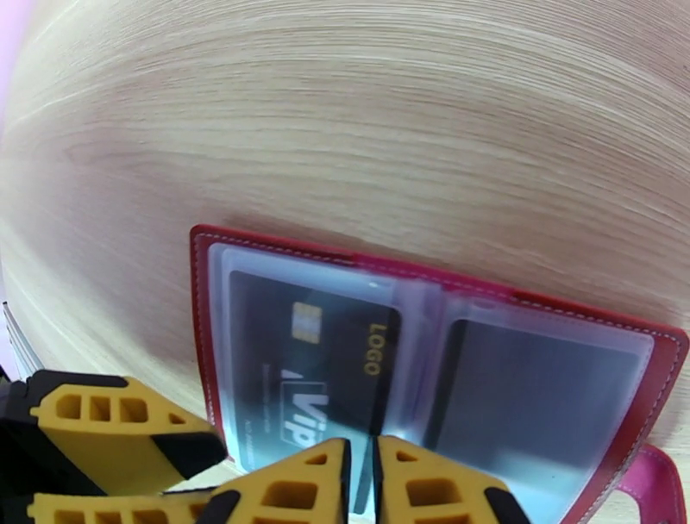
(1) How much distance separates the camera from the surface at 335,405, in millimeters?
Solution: 104 mm
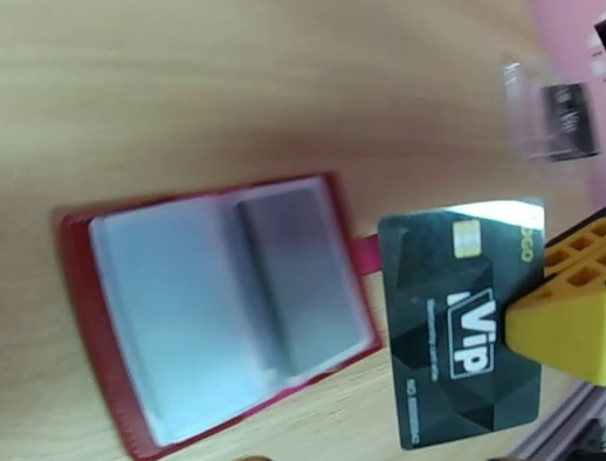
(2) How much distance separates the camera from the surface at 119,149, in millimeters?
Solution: 208 mm
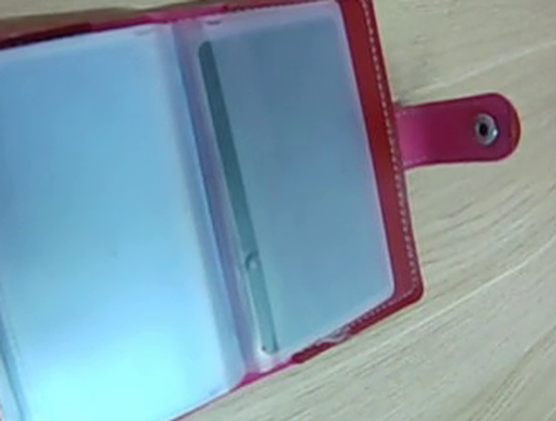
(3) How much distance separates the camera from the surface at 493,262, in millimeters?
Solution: 289 mm
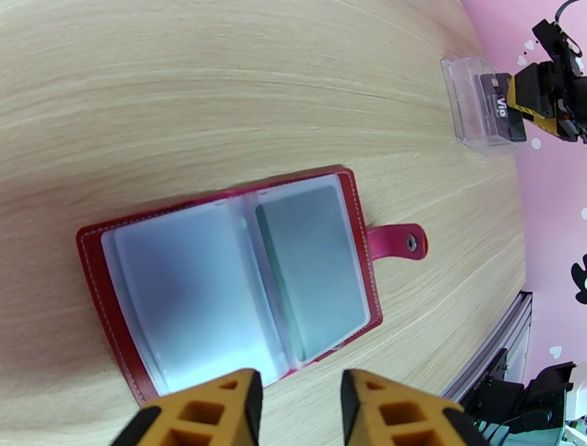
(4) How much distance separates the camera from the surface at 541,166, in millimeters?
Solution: 438 mm
